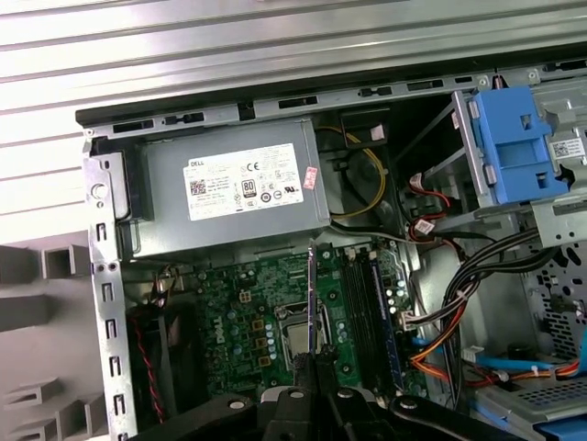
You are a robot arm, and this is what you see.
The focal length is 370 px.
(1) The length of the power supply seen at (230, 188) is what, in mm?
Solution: Somewhere around 117 mm.
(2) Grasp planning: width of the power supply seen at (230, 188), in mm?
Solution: Something like 80 mm.
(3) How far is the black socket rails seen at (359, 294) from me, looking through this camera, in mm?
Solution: Its depth is about 377 mm.
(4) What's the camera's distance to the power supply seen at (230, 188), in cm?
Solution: About 24.8 cm from the camera.
